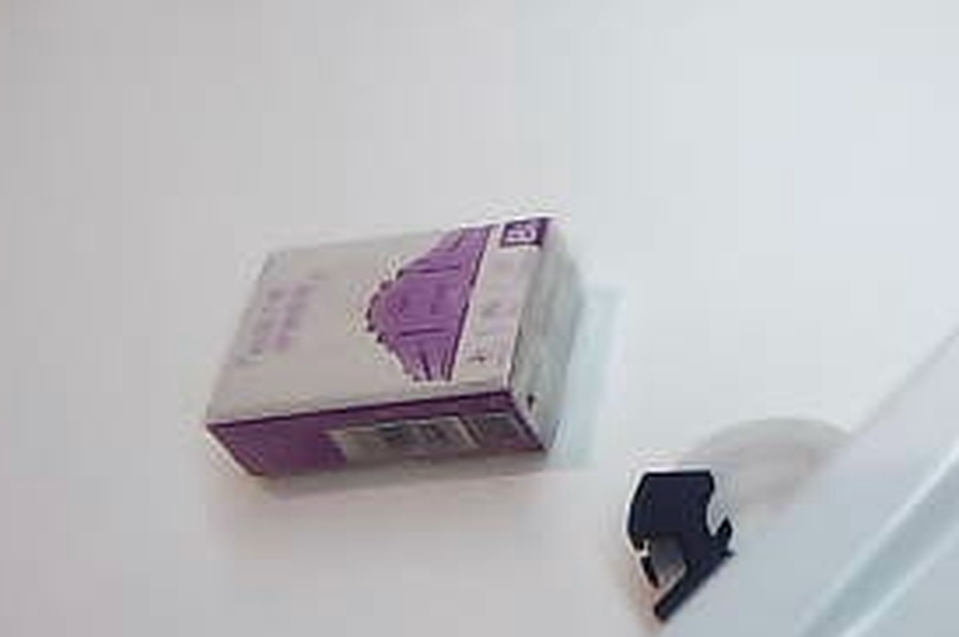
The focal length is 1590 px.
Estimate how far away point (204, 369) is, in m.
0.406
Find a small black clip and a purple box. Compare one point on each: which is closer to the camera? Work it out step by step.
Small black clip: pixel (670, 530), depth ≈ 31.0 cm
Purple box: pixel (383, 348), depth ≈ 35.2 cm
Depths: 31.0 < 35.2
Closer to the camera: small black clip
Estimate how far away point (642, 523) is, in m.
0.312
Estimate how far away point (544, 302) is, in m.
0.360
